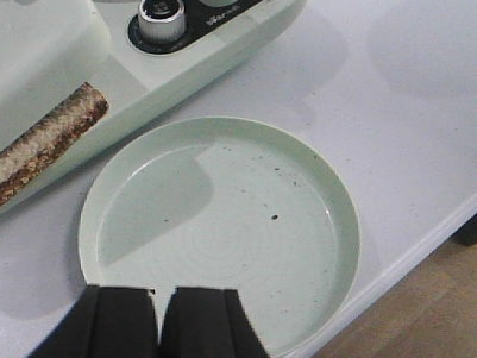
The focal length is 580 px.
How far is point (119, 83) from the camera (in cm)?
40.4
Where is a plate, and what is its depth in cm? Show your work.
Position in the image: (221, 202)
Edge pixels: (97, 178), (354, 271)
Span in the image = √((354 − 97)² + (271 − 178)²) = 273 px
Real span ≈ 18.2 cm
Distance = focal length × real span ÷ span in the image = 580 × 18.2 ÷ 273 = 38.7 cm
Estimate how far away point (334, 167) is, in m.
0.426
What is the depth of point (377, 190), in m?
0.414
